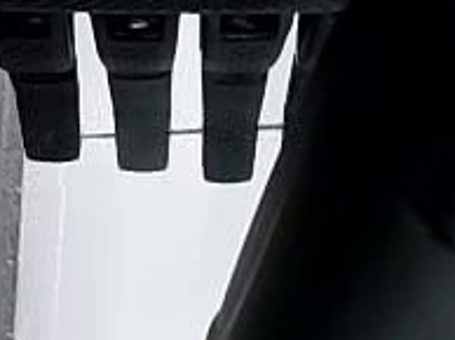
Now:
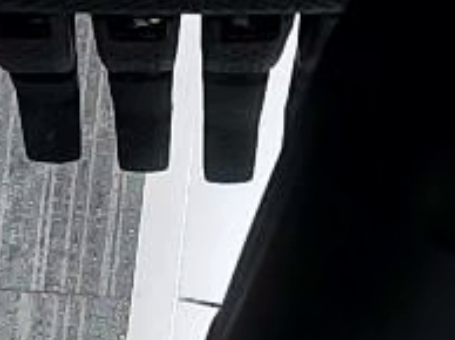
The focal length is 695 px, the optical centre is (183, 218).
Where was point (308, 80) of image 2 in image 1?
on the gripper
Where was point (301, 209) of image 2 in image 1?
on the gripper
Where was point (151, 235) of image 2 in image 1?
hidden
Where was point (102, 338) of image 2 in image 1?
out of view
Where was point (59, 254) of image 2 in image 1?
out of view
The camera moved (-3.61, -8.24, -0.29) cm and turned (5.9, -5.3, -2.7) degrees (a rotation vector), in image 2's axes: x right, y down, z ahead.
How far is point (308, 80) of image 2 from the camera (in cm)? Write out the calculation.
Same point in image 1: it moves with the camera, so can't triangulate
Depth: about 4.9 cm
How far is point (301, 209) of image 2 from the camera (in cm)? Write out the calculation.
Same point in image 1: it moves with the camera, so can't triangulate
Depth: about 4.7 cm
